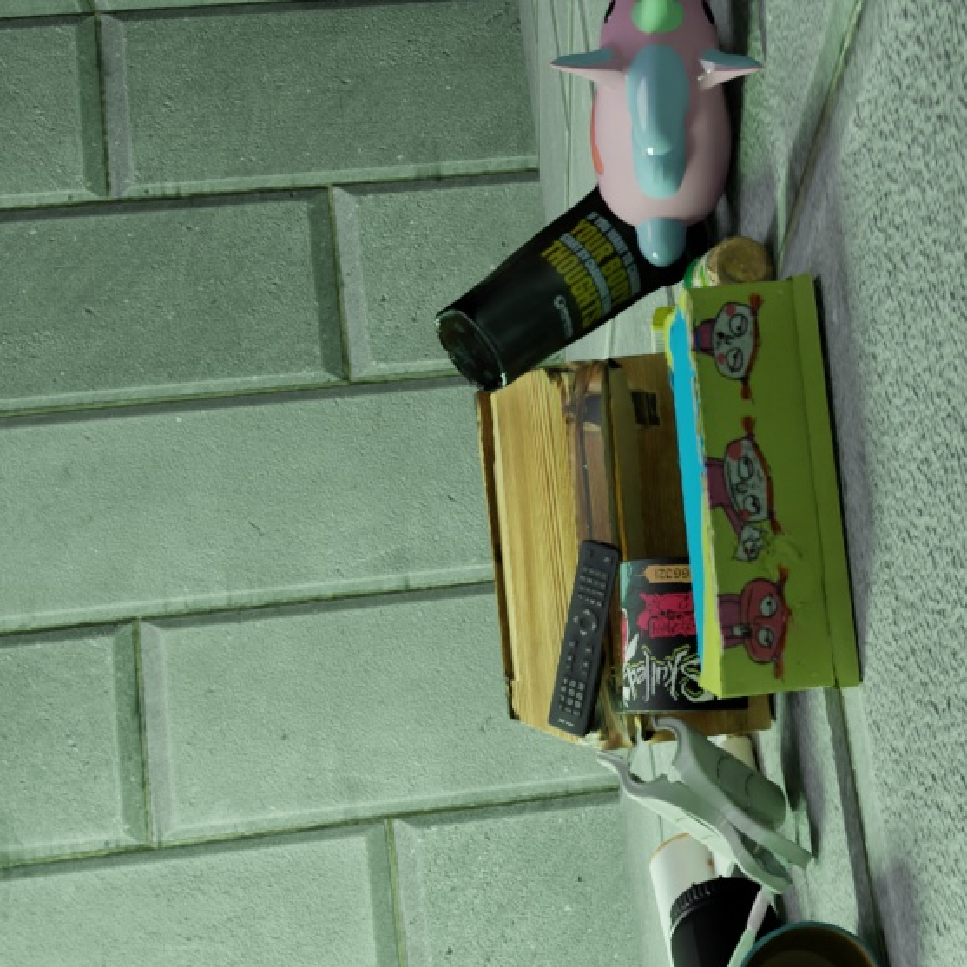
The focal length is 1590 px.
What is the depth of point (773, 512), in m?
0.841
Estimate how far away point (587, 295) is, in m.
1.086
